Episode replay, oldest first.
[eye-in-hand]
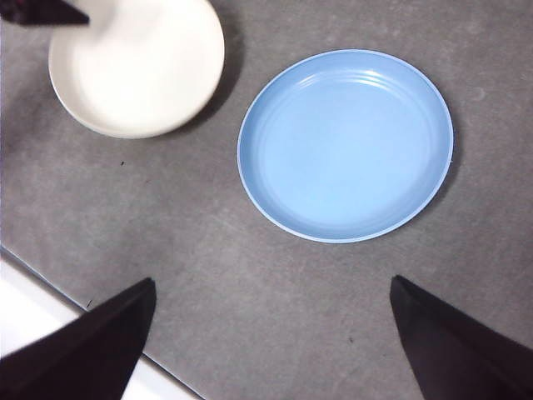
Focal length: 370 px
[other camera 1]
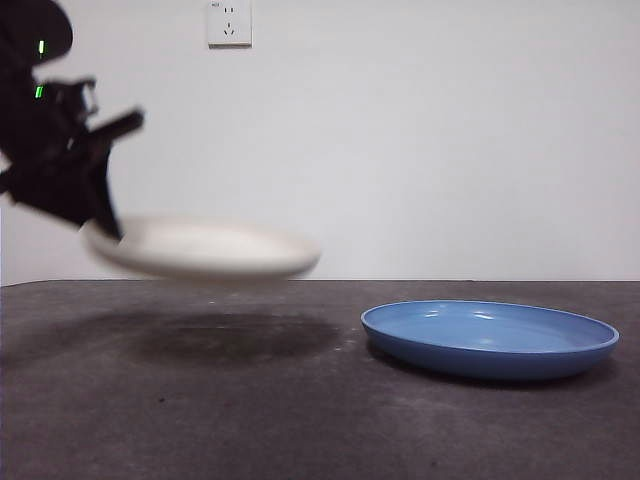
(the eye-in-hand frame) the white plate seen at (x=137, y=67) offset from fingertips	16.8 cm left, 5.4 cm up, 39.3 cm forward
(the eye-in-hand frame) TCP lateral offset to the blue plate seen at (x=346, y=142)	7.2 cm right
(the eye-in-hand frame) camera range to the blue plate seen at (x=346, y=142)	37.3 cm
